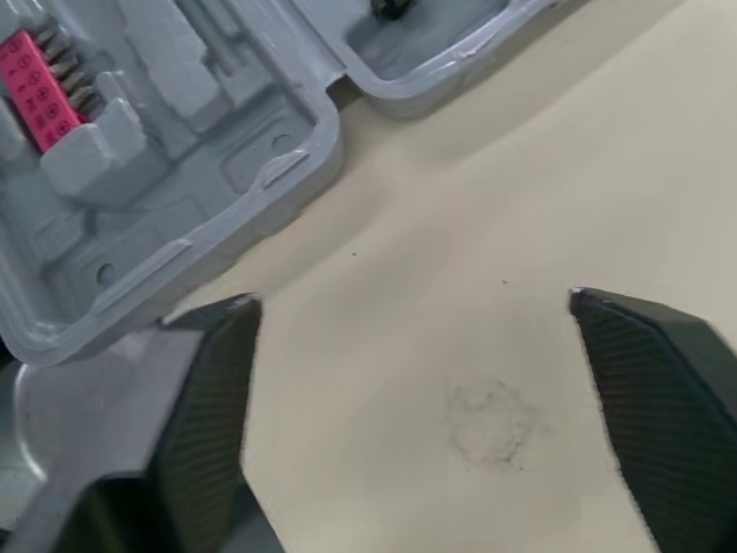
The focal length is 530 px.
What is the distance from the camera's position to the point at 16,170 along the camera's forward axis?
0.179 m

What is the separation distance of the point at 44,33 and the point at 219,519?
0.612 feet

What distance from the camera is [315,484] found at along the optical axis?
157mm

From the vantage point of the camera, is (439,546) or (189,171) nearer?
(439,546)

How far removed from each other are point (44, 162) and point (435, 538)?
16.5cm

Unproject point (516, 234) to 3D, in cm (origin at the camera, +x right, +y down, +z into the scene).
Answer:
(4.3, -1.2, 15.7)

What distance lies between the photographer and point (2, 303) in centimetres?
16.4

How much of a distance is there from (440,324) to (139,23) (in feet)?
0.456

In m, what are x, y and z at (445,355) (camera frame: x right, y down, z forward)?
(0.022, 0.023, 0.156)

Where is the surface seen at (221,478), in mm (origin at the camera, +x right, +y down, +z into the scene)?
(-21, 29, 78)

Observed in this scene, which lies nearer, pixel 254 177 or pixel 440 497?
pixel 440 497

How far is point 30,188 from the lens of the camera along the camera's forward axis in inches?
6.98

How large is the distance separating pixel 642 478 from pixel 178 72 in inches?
6.49

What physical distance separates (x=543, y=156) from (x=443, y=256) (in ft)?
0.138

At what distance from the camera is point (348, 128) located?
17.2 cm

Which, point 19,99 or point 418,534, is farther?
point 19,99

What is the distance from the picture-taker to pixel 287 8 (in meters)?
0.163

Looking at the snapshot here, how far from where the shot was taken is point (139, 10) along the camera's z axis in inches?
6.90

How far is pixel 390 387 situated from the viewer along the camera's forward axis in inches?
6.19

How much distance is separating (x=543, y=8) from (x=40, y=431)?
0.745ft

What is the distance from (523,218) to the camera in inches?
6.20
